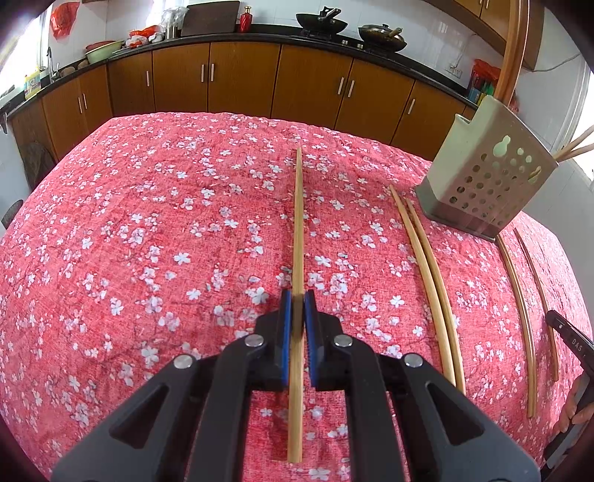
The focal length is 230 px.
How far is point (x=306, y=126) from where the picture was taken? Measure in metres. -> 0.283
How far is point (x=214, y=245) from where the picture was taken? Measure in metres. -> 0.143
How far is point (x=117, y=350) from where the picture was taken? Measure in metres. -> 0.086
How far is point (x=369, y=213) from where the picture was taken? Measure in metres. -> 0.191
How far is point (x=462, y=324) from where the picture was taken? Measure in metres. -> 0.134
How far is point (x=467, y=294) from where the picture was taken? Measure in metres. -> 0.152
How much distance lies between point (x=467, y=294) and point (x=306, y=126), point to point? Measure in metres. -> 0.276
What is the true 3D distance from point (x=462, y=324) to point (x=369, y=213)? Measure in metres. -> 0.125
